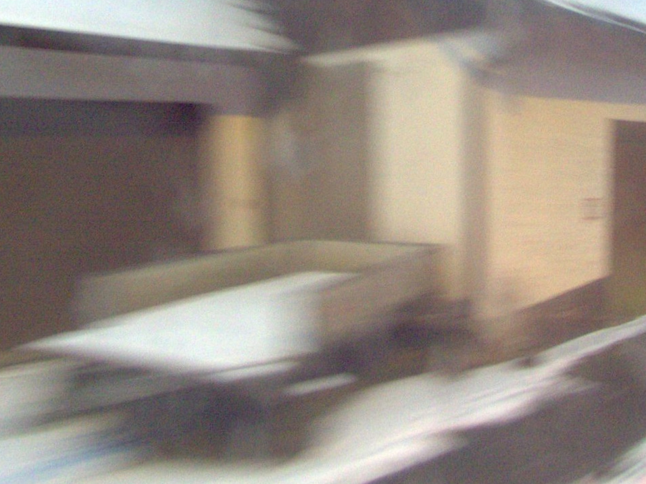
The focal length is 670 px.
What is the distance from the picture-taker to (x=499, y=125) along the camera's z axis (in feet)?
18.0

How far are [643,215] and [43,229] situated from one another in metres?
6.60

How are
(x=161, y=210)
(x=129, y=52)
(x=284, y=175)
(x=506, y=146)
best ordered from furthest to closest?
(x=284, y=175) → (x=161, y=210) → (x=129, y=52) → (x=506, y=146)

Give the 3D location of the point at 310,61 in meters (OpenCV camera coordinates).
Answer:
(-0.13, -1.79, 6.82)

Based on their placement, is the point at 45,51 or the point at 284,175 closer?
the point at 45,51

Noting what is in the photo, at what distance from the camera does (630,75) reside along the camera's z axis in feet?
24.1

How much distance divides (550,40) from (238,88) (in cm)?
320

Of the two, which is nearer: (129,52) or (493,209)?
(493,209)

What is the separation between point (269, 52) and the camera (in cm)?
648

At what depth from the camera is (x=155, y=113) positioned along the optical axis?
669 centimetres

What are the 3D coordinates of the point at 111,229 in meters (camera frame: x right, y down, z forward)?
(-2.03, -0.12, 6.42)

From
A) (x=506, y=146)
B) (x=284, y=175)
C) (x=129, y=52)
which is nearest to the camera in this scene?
(x=506, y=146)

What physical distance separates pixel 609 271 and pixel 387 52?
3.36m

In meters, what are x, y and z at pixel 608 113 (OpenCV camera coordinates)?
(2.98, -1.30, 6.97)

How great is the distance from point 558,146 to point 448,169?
46.0 inches

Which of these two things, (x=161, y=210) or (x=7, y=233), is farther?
(x=161, y=210)

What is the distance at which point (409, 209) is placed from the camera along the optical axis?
245 inches

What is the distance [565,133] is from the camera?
20.7ft

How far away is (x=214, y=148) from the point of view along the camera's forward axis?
23.6ft

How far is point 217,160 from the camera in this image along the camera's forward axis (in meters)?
7.20

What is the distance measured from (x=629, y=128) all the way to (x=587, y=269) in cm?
179

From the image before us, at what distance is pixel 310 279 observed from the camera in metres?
6.06

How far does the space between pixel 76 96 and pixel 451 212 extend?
3535mm
